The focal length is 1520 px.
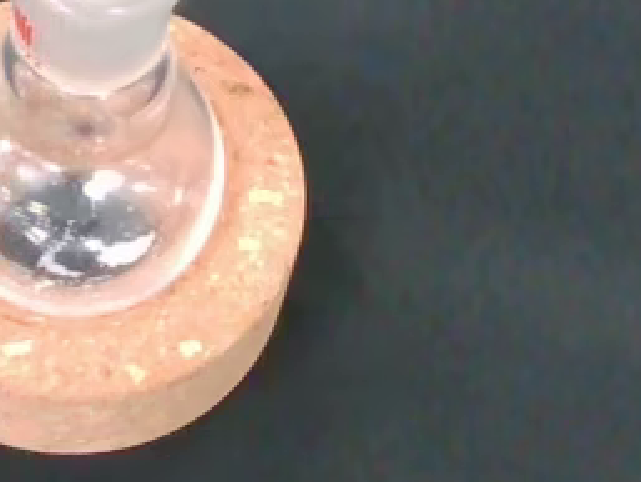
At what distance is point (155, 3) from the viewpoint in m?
0.201

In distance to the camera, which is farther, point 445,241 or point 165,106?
point 445,241

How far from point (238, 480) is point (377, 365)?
1.36 inches

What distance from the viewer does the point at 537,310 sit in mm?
292

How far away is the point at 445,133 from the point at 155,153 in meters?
0.087

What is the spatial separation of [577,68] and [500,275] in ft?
0.174

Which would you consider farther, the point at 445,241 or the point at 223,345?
the point at 445,241

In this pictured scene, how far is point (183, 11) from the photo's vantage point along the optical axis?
0.310m

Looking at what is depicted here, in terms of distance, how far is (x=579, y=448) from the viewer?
0.280 metres

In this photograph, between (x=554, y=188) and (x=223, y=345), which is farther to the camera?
(x=554, y=188)

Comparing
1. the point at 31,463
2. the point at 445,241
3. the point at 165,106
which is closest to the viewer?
the point at 165,106

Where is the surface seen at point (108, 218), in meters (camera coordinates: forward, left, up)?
(0.239, 0.034, 0.004)

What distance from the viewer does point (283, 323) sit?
0.282 metres

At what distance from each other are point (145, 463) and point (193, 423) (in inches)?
0.44

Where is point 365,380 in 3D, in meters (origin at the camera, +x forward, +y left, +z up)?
(0.279, -0.008, -0.026)

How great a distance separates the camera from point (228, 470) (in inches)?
10.54

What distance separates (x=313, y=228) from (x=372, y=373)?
3.1 cm

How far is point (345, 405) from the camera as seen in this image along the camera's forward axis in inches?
10.90

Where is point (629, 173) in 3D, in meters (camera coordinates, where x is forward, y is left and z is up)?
(0.309, -0.062, 0.014)

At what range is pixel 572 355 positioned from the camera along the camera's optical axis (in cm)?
28.9

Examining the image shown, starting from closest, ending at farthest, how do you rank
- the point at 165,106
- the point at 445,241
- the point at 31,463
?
1. the point at 165,106
2. the point at 31,463
3. the point at 445,241

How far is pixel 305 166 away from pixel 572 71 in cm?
6.2

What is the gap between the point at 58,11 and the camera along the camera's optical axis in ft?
0.647
